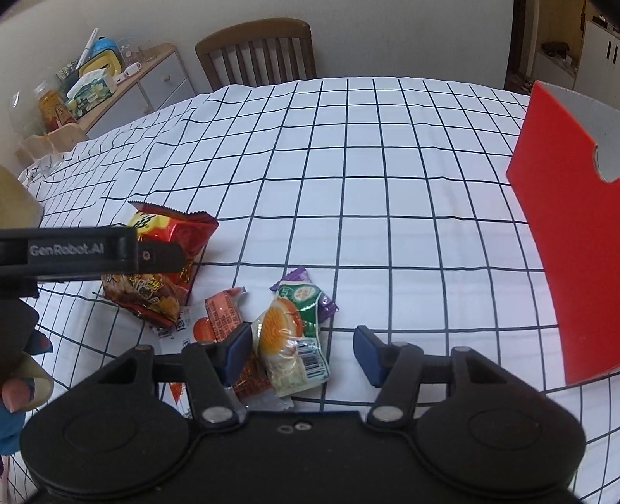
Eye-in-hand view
From the lens, the spot at (315,297) is about 16.3 cm away.
Measured from the camera, the spot at (534,311) is 15.9 cm away.
Seen from the camera, the spot at (81,191) lies at a depth of 36.2 cm.
